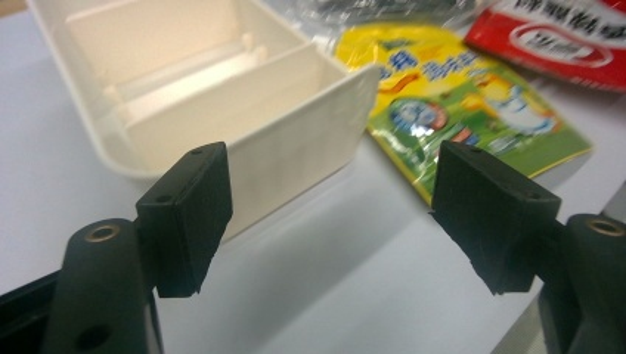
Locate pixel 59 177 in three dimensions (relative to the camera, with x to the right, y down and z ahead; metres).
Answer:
(-0.175, 0.000, 0.219)

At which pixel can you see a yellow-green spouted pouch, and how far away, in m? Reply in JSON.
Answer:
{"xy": [473, 103], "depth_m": 0.238}

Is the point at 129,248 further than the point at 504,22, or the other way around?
the point at 504,22

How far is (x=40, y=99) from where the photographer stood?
0.866 ft

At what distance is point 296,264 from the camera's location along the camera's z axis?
18.6 cm

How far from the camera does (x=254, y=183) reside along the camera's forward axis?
0.16m

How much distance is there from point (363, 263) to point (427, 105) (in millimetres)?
128

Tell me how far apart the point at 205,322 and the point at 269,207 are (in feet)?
0.23

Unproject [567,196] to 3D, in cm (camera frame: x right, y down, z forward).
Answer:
(17.4, 1.3, 21.7)

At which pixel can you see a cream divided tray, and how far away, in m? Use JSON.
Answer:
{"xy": [222, 89], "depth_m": 0.185}

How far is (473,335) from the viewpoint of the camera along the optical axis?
166 mm

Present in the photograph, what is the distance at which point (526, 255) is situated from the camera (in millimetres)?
76

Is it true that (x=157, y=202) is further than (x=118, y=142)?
No

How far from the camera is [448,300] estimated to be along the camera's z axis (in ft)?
0.58

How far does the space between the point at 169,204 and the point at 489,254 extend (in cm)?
8.0

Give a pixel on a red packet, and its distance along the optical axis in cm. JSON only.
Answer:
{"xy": [561, 37], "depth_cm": 31.1}

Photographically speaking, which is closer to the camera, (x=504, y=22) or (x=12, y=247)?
(x=12, y=247)

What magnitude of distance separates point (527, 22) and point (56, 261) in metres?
0.45

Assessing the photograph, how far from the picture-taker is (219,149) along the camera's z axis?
10.0 cm

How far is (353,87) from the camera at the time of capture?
150mm
